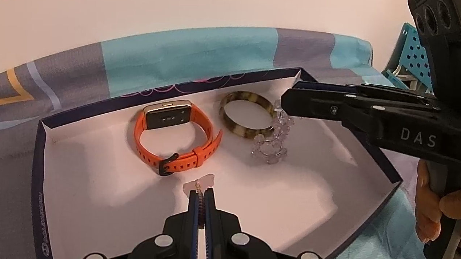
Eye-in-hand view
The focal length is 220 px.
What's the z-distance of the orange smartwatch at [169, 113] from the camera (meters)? 0.195 m
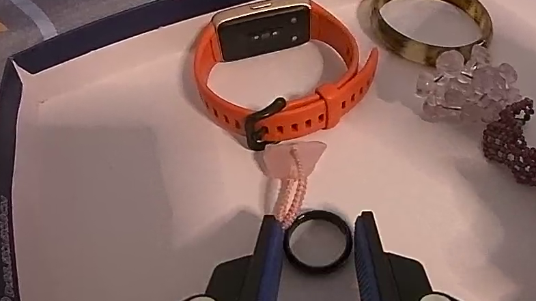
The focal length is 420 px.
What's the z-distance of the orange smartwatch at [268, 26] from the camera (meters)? 0.176 m
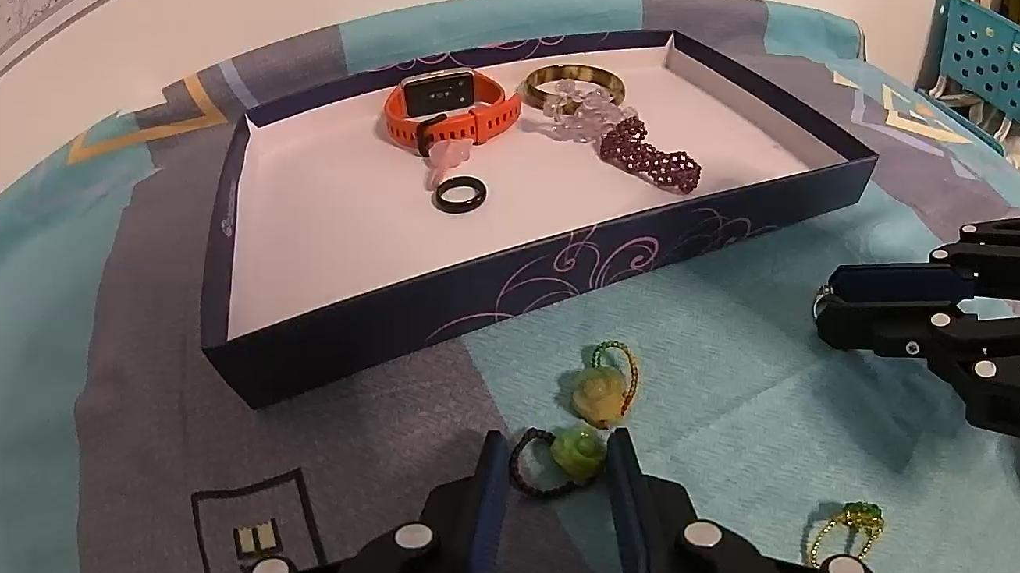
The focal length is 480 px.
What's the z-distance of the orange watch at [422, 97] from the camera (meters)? 0.246 m
